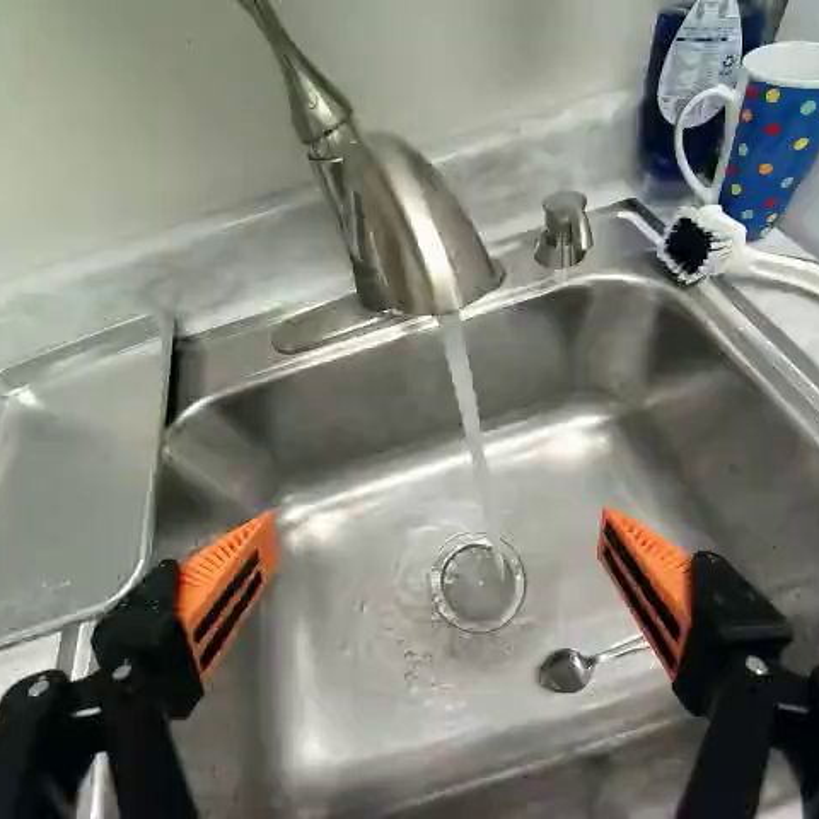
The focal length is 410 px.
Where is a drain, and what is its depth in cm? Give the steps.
Pixel: (476, 592)
Endpoints: (430, 583), (524, 583)
Apparent size = 524 - 430 = 94 px
Actual size: about 11.1 cm
Distance = focal length * actual size / apparent size = 410 * 11.1 / 94 = 48.4 cm
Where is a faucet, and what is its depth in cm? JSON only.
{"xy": [420, 260], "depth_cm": 17.8}
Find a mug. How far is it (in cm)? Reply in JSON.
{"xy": [795, 89], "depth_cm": 28.9}
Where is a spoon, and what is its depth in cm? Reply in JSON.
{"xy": [567, 669], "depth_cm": 42.2}
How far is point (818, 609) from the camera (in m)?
0.321
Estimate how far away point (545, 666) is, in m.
0.429
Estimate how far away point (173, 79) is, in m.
0.328
